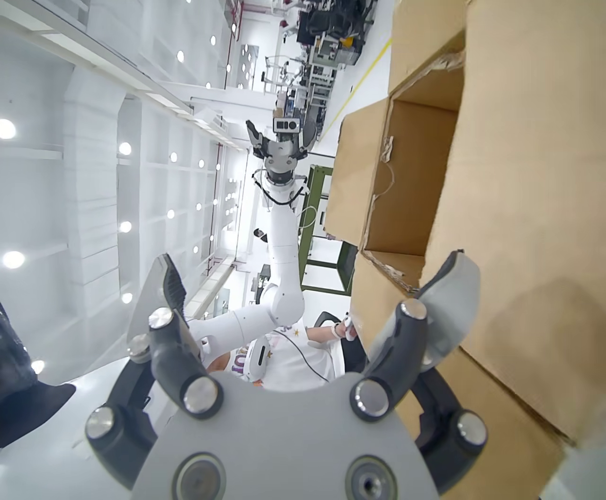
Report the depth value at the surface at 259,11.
5.56 m.
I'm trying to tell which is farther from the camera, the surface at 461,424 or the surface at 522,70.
The surface at 522,70.
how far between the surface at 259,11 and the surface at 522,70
8.07 m.
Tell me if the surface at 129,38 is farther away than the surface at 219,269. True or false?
False.
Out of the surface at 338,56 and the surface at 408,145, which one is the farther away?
The surface at 338,56.
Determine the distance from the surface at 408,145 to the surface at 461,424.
0.35 m.
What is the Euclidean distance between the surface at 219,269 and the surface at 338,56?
6.20 m.
